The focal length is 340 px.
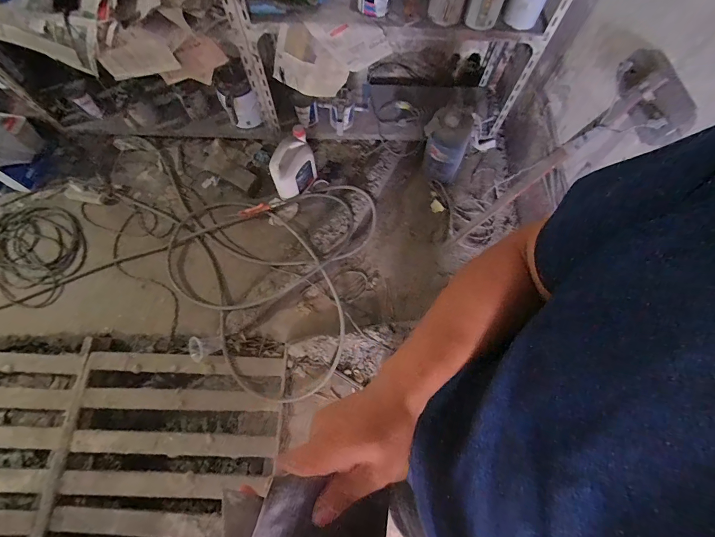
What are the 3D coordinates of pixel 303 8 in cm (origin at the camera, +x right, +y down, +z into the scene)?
(-17.3, -84.1, 110.4)

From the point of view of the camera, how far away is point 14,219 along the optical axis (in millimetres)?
1625

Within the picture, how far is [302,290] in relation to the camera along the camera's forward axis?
1.438 metres

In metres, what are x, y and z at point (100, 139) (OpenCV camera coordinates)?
(-1.303, -0.654, 1.727)

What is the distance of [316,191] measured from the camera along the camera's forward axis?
157.9 cm

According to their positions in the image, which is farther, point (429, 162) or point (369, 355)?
point (429, 162)

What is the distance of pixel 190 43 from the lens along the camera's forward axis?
4.024 feet

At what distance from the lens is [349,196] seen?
1532mm

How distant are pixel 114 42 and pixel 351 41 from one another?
0.844 meters

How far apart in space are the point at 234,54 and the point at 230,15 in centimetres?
17.2

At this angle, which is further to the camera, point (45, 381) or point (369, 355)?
point (45, 381)

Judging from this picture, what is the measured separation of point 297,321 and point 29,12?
1409 mm

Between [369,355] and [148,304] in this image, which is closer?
[369,355]

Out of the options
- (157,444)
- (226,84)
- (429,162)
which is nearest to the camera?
(157,444)

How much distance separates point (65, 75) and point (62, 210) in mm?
612

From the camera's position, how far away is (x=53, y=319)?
4.831 ft

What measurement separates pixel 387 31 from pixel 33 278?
1.804 metres

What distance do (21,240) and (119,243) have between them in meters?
0.465

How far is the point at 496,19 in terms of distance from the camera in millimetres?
1143

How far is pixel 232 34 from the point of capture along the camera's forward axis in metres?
1.150

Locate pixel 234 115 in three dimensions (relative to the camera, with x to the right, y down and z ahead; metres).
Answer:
(-0.567, -0.703, 1.572)

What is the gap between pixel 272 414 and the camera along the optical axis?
1.273 metres

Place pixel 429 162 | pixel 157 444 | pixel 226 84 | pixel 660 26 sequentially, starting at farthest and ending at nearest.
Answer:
pixel 429 162
pixel 226 84
pixel 157 444
pixel 660 26
